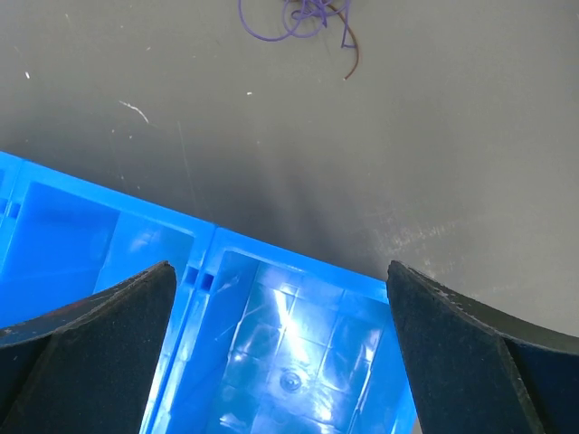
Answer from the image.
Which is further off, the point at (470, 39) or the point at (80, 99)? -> the point at (80, 99)
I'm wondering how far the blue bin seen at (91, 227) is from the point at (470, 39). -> roughly 38.5 centimetres
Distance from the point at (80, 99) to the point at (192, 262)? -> roughly 26.4 centimetres
